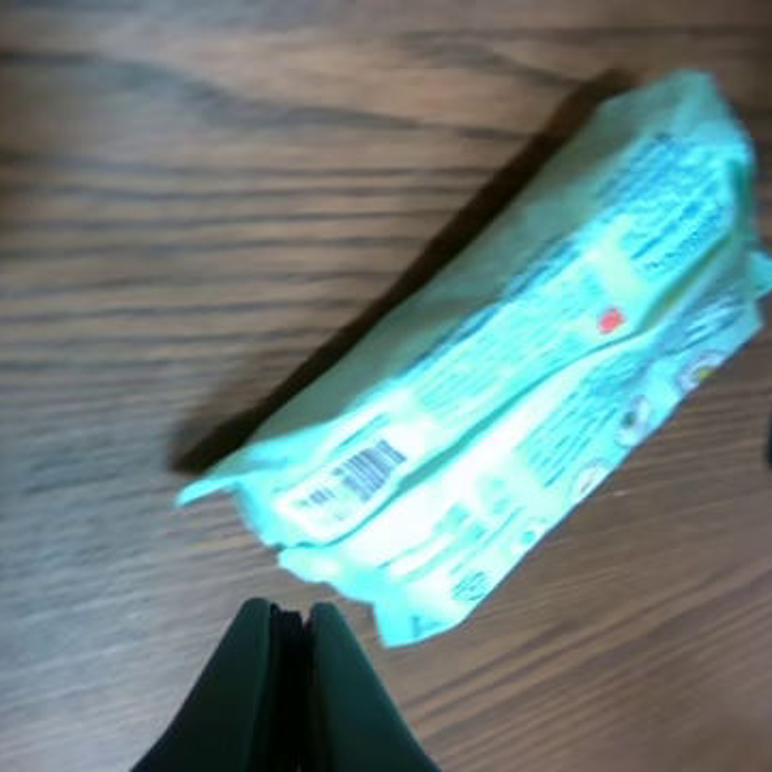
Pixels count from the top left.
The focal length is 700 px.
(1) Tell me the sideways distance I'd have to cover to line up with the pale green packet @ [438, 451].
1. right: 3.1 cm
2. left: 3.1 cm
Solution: 1
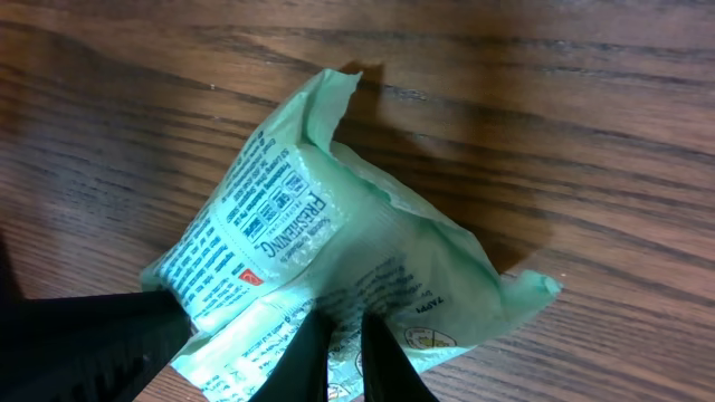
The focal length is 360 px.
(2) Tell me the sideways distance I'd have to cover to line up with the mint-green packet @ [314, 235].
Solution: left: 0.8 cm
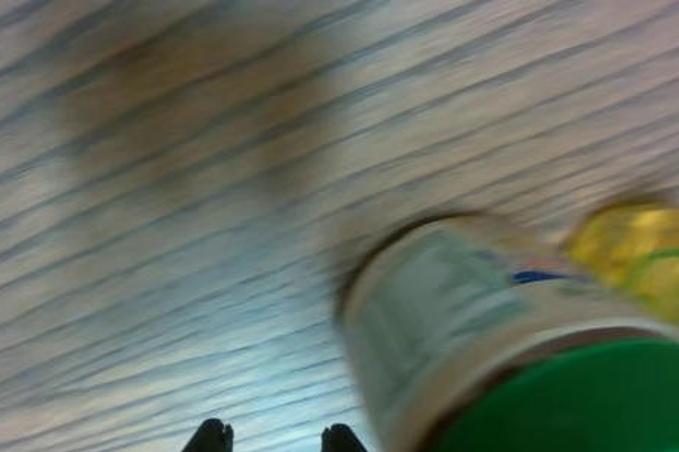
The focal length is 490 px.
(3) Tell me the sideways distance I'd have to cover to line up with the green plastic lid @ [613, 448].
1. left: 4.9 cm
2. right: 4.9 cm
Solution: 2
